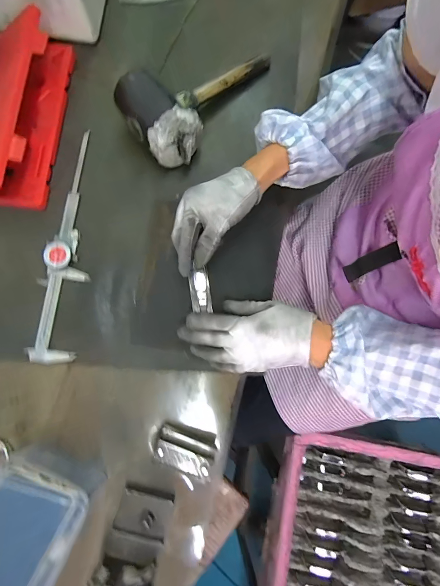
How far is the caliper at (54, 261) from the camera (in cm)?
42.8
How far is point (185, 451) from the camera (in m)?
0.356
